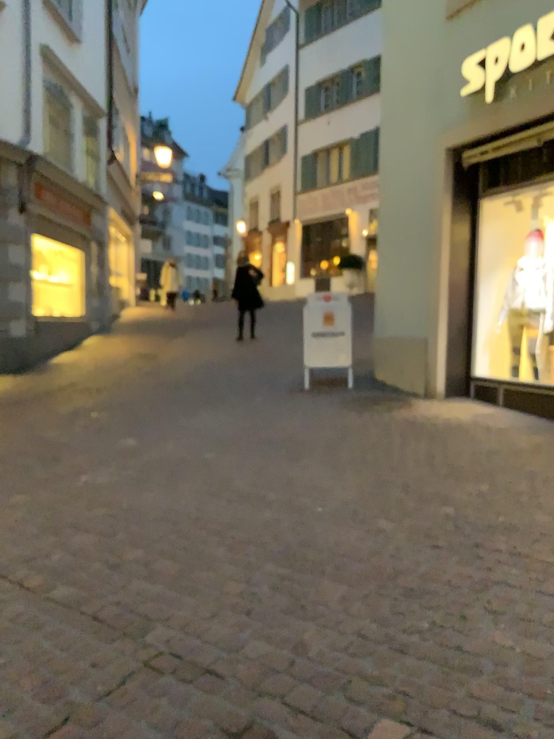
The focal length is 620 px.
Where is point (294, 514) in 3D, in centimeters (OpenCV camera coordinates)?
(10, 82, 336)

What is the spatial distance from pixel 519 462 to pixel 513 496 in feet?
2.15

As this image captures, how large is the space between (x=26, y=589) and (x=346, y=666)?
4.90 feet

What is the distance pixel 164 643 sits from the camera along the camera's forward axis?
2221mm

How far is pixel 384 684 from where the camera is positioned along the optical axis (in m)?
1.92

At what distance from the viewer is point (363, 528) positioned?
122 inches

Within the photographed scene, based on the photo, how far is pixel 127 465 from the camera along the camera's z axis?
4.41m

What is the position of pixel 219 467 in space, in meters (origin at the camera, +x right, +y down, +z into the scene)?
(-0.38, 0.72, 4.24)

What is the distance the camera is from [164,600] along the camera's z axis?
2531 mm

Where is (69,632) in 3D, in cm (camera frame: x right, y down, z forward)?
(-78, 102, 235)

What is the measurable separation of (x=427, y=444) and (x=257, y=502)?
1.57m

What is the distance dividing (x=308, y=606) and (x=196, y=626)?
43 centimetres

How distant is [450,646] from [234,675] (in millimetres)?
728

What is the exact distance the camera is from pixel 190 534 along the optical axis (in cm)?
318

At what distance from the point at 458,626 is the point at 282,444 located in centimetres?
253

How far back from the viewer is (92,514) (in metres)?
3.55

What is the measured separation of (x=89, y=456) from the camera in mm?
4629

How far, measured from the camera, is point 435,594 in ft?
8.02
